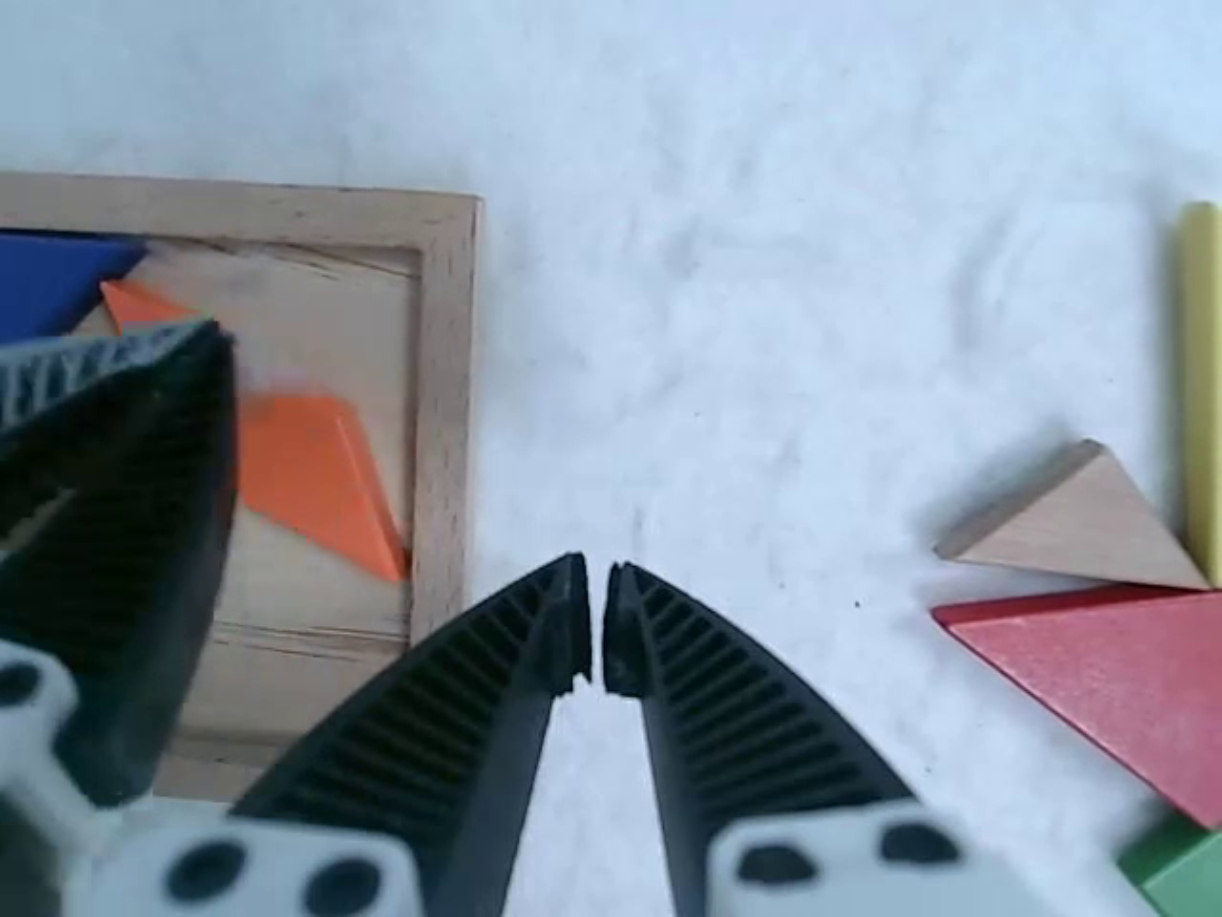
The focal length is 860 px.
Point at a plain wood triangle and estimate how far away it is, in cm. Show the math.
Location: (1068, 528)
Endpoints: (1070, 573), (1087, 440)
Apparent span = √((1087 − 1070)² + (573 − 440)²) = 134 px
Real span ≈ 2.3 cm
Distance from the camera = focal length × real span ÷ apparent span = 860 × 2.3 ÷ 134 = 14.8 cm
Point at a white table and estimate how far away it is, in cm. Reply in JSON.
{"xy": [766, 289], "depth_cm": 15.5}
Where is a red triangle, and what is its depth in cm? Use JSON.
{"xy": [1129, 667], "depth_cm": 15.6}
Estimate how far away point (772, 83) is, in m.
0.149
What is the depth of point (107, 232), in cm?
16.1
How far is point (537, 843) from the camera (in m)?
0.180
